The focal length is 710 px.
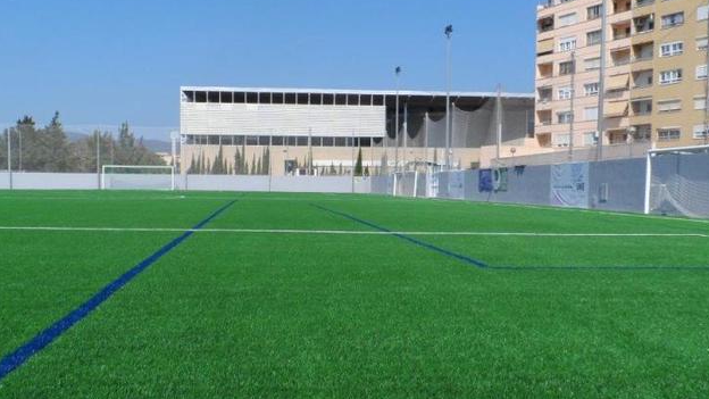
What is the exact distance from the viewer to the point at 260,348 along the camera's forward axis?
112 inches

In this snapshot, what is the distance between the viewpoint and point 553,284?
15.3ft

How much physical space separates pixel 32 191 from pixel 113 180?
34.7 feet

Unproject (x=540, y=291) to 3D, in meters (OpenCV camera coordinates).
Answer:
(1.15, 0.57, 4.38)

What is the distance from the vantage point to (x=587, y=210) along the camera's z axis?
730 inches

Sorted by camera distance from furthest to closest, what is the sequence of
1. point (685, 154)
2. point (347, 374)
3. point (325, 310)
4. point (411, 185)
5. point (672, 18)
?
point (672, 18) → point (411, 185) → point (685, 154) → point (325, 310) → point (347, 374)

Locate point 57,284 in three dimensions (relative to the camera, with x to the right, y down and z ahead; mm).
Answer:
(-1849, 531, 4410)

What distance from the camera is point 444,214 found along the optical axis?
15.6m

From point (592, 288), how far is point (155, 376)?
306 centimetres

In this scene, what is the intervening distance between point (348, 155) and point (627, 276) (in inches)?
2465

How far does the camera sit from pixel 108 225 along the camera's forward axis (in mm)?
10216

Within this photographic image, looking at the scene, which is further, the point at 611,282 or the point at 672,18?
the point at 672,18

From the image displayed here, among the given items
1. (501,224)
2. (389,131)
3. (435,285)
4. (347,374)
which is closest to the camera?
(347,374)

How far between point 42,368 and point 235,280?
228 centimetres

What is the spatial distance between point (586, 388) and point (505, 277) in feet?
8.55

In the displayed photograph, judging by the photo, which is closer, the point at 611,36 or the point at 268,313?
the point at 268,313

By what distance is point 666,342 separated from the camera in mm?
3050

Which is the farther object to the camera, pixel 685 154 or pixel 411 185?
pixel 411 185

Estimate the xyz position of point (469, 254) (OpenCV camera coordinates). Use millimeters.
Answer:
(1074, 509, 6617)

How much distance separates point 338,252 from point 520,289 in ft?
8.20

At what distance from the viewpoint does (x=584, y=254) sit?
22.0 ft

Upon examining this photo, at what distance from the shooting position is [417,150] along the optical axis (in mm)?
47839

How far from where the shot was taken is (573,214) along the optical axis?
15991 mm
